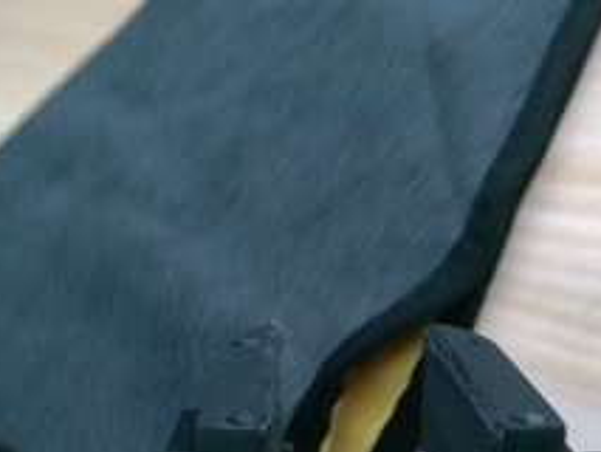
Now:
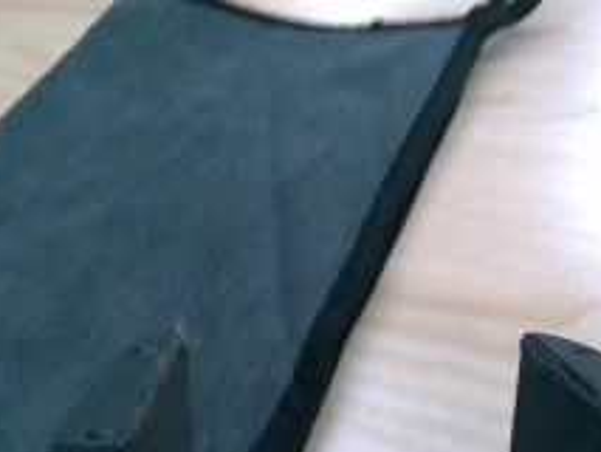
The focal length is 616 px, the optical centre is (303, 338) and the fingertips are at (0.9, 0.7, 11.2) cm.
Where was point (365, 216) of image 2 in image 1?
[534, 73]
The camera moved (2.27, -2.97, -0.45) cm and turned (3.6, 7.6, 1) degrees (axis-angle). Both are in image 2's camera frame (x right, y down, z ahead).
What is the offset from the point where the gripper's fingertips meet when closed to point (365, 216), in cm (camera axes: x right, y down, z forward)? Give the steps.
Match in image 1: (534, 73)
Lens distortion: small
Without the rotation = (534, 73) rotated by (-3.6, -7.6, -1) degrees = (436, 124)
Parallax in y = 124 - 216 = -92 px
Pixels from centre = 124 - 338 = -214 px
Depth = (focal length * move down - pixels from centre * move ahead) / parallax = (616 * (-2.97) - (-214) * (-0.45)) / (-92) = (-1829.52 - 96.3) / (-92) = -1925.82 / (-92) = 20.9 cm
Right of the camera = (x - centre x) * depth / focal length = (365 - 303) * 20.9 / 616 = 2.1 cm
Down from the camera = (y - centre y) * depth / focal length = (216 - 338) * 20.9 / 616 = -4.1 cm
From the fingertips = (right, down, depth) - fingertips = (2.1, -4.1, 20.9) - (0.9, 0.7, 11.2) = (1.2, -4.8, 9.7) cm
Between the fingers? no
